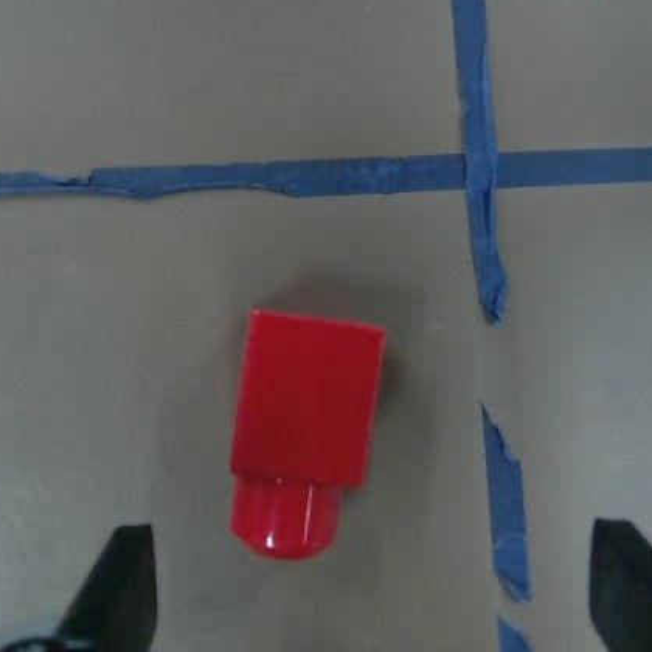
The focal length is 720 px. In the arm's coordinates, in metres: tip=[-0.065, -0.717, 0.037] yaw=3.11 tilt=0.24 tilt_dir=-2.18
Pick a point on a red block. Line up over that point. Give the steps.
Red block: at (298, 429)
Where the gripper would land: (342, 504)
Offset right in the picture ≈ -0.015 m
Offset up in the picture ≈ 0.025 m
Picture right, in the arm's axes = (cos(yaw), sin(yaw)) = (cos(3.11), sin(3.11)) = (-1.000, 0.032)
Picture up, in the arm's axes = (-sin(yaw), cos(yaw)) = (-0.032, -1.000)
Move = offset right · picture right + offset up · picture up = -0.015 · (-1.000, 0.032) + 0.025 · (-0.032, -1.000) = (0.014, -0.025) m
Target = tip + move = (-0.065, -0.717) + (0.014, -0.025) = (-0.051, -0.742) m
Distance to move = √(0.014² + (-0.025)²) = 0.029 m
Lined up before the move (within 0.02 m)? 0.029 ≥ 0.02, so no
